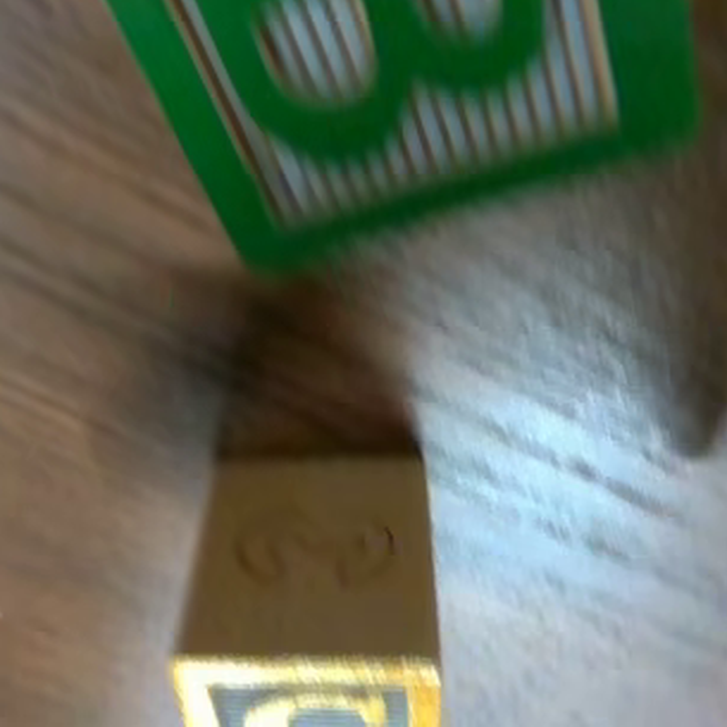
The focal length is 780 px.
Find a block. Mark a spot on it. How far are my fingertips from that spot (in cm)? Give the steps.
Where the fingertips would meet: pixel (321, 574), depth ≈ 9.5 cm
Block: pixel (308, 642), depth ≈ 8.2 cm
Ahead = object depth − fingertip depth = 8.2 − 9.5 = -1.3 cm
Right of the fingertips ≈ -0.1 cm
Down from the fingertips ≈ 0.2 cm
Distance = √(ahead² + right² + down²) = √((-1.3)² + (-0.1)² + 0.2²) = 1.3 cm
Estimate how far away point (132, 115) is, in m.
0.079
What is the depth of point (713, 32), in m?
0.071
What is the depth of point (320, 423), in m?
0.102
